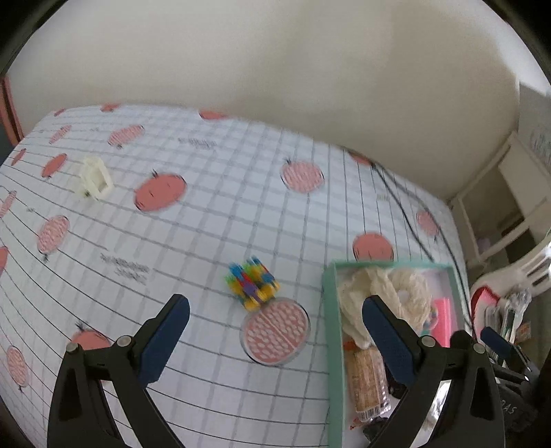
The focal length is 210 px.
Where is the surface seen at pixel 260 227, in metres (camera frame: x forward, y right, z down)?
(0.243, -0.016, -0.011)

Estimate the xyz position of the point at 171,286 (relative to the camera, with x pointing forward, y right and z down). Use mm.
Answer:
(189, -101, 48)

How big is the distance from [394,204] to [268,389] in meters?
0.333

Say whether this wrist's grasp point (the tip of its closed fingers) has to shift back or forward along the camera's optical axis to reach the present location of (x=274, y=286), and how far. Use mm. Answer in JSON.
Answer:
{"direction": "forward", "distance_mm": 48}

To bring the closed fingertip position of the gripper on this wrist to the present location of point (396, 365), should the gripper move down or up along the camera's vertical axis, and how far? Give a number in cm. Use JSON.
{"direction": "down", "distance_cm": 1.8}

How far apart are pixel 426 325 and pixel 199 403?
259 millimetres

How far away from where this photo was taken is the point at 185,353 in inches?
6.35

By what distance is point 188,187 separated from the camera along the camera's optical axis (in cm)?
25.0

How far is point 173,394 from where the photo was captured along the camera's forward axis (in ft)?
0.453

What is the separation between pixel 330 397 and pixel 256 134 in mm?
383

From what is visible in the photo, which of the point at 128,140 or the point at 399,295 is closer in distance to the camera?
the point at 399,295

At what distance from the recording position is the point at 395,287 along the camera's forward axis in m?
0.196

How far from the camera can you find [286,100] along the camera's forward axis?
0.376 m

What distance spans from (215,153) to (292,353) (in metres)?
0.278

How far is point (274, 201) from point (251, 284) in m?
0.128

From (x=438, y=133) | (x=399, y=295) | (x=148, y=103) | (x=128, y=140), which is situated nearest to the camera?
(x=399, y=295)

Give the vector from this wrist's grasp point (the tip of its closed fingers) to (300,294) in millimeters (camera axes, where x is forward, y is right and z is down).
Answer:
(83, 28, 24)

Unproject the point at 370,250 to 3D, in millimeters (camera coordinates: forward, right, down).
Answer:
(261, 128, 17)

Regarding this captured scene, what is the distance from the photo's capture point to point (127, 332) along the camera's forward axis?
0.155 m

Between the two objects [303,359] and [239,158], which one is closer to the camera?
[303,359]

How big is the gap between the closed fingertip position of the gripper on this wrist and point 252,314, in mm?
77

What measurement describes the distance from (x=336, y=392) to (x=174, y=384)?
149mm

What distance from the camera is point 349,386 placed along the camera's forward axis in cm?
16.3

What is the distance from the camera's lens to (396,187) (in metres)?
0.348

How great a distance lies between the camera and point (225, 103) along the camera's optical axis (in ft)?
1.311

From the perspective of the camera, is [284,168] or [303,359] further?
[284,168]

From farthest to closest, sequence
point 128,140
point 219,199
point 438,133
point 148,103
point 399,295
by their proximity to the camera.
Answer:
point 148,103, point 438,133, point 128,140, point 219,199, point 399,295
